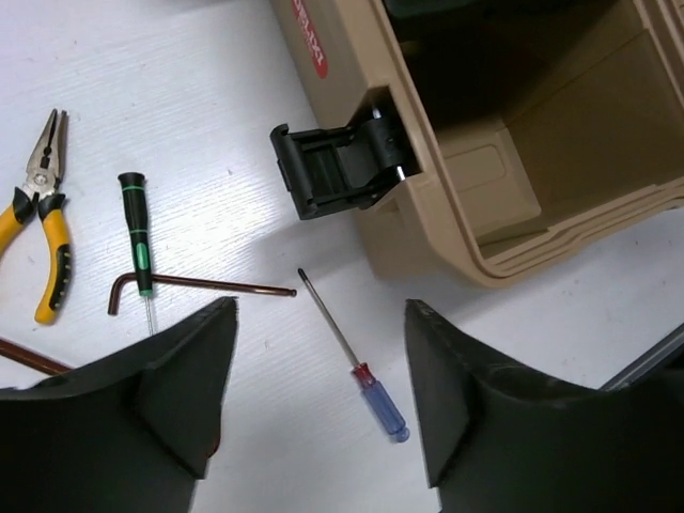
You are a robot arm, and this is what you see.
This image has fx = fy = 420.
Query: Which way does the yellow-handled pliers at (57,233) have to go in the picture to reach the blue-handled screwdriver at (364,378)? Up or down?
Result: Down.
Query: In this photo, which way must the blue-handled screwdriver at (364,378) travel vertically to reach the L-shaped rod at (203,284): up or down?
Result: Up.
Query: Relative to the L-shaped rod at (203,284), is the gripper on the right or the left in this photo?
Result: Right.
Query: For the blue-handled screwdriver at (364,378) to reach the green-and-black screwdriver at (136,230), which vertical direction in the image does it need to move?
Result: Up.
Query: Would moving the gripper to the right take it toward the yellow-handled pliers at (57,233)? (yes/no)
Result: No.
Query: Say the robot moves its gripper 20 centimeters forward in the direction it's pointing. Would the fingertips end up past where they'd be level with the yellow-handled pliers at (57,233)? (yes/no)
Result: Yes.
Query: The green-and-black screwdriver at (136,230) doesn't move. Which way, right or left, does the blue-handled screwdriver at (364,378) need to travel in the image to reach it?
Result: Left.
